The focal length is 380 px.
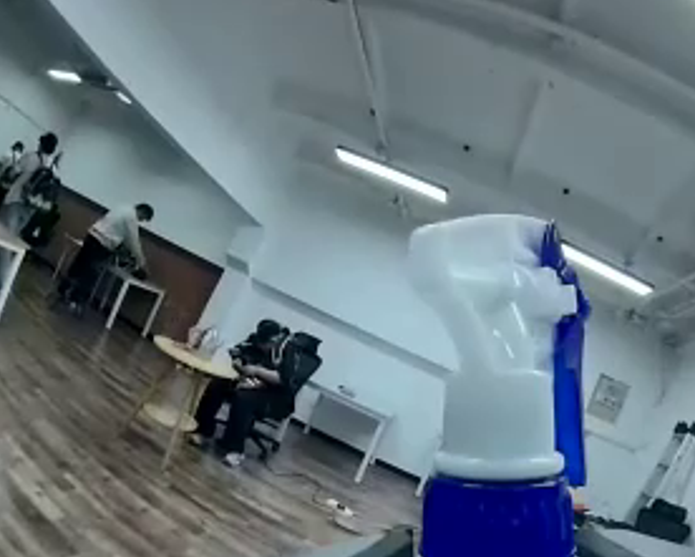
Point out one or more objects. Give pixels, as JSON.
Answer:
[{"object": "bottle", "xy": [494, 520]}]

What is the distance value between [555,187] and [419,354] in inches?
93.11

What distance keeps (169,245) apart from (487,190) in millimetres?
4456

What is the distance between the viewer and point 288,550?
6.204ft

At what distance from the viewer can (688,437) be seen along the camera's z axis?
231.9 centimetres

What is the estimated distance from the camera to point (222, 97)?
3.924 metres

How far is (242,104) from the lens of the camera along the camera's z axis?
4186 mm

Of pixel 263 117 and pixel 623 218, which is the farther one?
pixel 263 117

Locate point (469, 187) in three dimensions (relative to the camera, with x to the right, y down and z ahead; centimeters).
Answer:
(117.8, -95.0, 373.9)

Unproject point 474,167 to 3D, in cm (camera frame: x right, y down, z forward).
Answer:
(119.6, -114.0, 365.6)

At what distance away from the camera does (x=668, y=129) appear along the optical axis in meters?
1.770

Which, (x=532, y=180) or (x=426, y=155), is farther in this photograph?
(x=426, y=155)

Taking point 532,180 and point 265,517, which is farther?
point 532,180

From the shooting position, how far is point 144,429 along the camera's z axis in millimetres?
2733

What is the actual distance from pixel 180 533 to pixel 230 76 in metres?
3.847

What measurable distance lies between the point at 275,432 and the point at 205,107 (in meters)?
3.180

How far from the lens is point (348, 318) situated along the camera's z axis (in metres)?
4.684

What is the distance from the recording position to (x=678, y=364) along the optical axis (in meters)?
3.197
